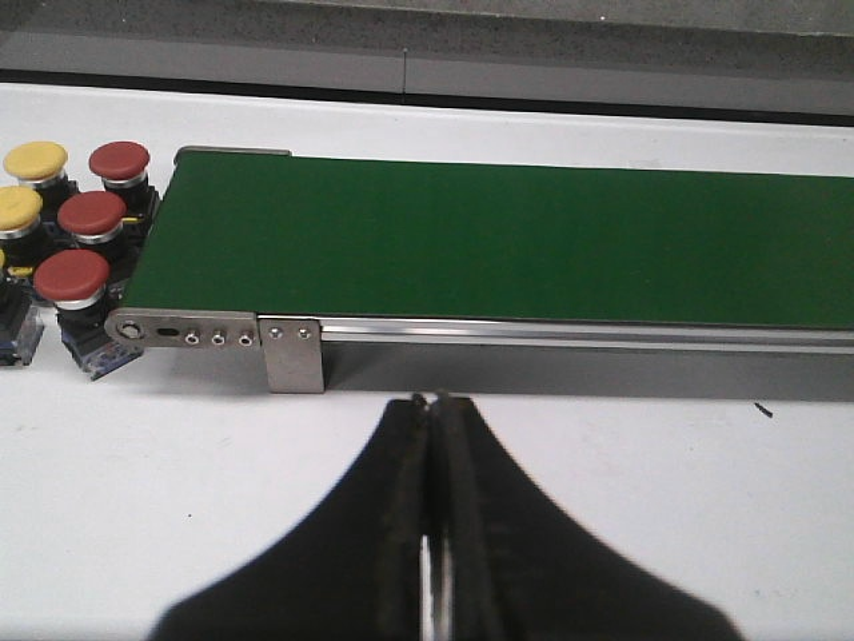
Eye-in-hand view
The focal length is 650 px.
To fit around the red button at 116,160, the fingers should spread 4 cm.
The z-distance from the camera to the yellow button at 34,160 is 43 cm.
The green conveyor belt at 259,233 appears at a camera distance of 41 cm.
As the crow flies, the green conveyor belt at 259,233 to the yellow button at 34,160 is 16 cm.
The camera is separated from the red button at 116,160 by 44 cm.
